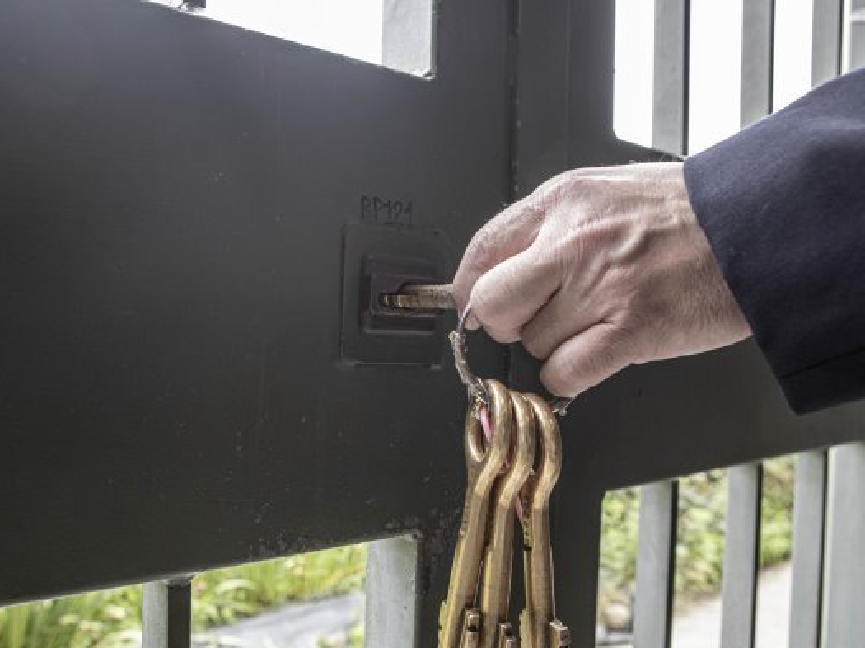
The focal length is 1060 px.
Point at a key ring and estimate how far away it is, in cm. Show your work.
Location: (478, 383)
Edges: (448, 337), (564, 414)
Span in pixels = √((564 − 448)² + (414 − 337)²) = 139 px
Actual span ≈ 4.7 cm
Distance from the camera = focal length × actual span / span in pixels = 1060 × 4.7 / 139 = 35.8 cm
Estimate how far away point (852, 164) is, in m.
0.33
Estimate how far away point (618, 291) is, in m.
0.36
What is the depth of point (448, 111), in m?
0.43
